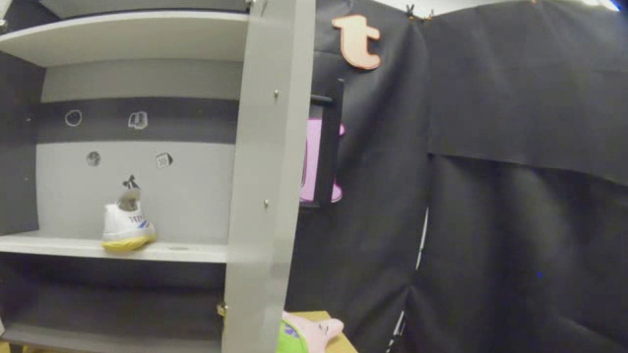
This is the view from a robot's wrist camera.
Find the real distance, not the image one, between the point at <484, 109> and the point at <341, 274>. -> A string stretched from the point at <484, 109> to the point at <341, 274> would measure 84.8 cm.
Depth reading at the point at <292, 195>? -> In this image, the depth of the point at <292, 195> is roughly 22.5 cm.
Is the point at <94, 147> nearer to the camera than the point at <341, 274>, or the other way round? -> Between the point at <341, 274> and the point at <94, 147>, the lens is nearest to the point at <94, 147>.
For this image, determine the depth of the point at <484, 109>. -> The camera depth at the point at <484, 109> is 92.6 cm.
